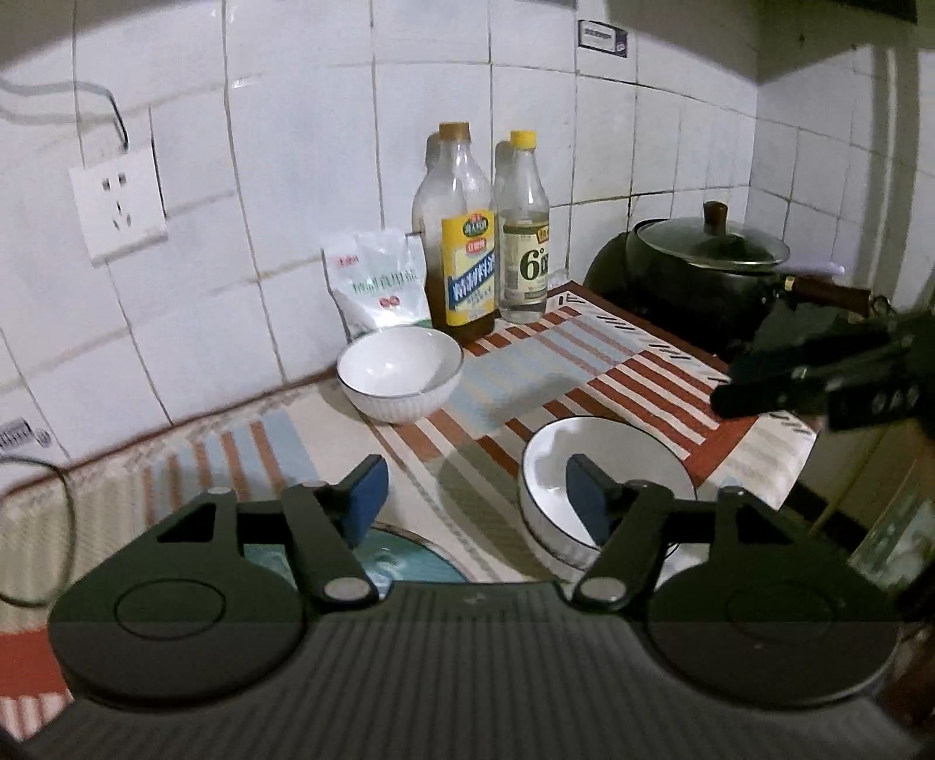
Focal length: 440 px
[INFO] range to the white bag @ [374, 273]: 0.473 m
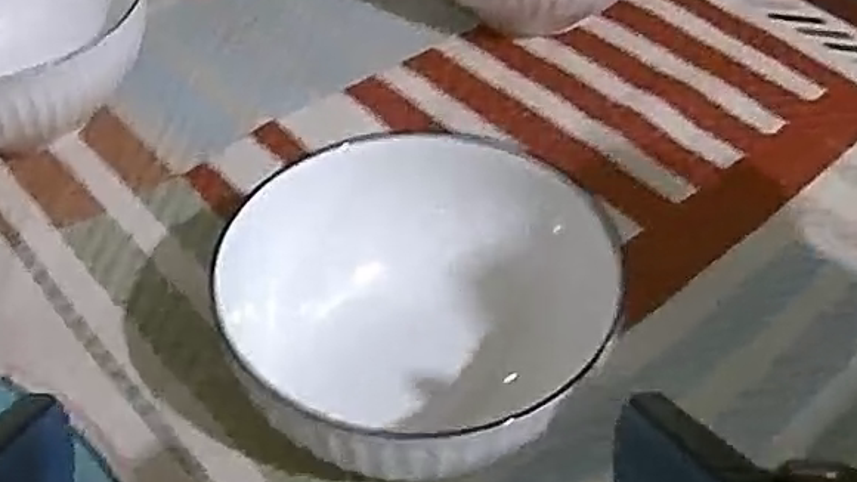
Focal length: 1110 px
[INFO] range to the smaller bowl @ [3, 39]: 0.486 m
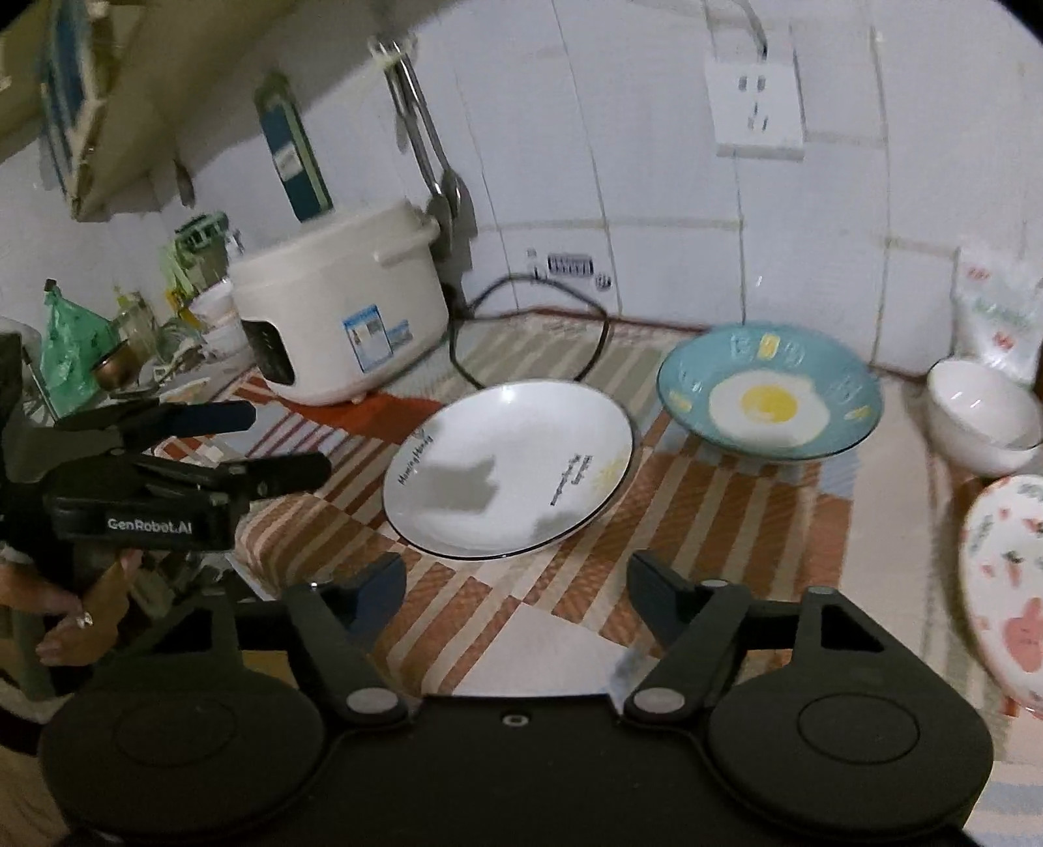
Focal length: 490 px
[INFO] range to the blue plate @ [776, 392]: 0.388 m
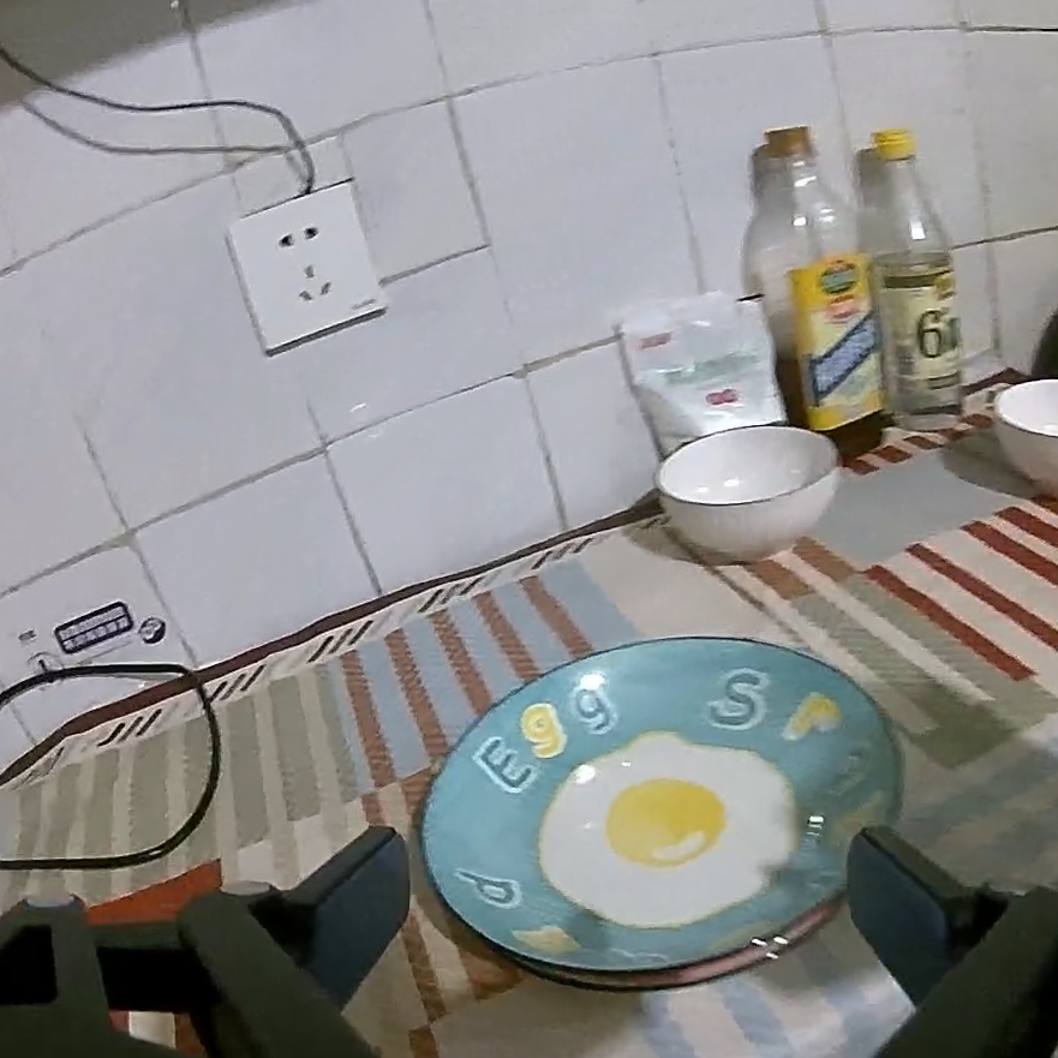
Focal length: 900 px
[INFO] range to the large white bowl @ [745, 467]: 0.623 m
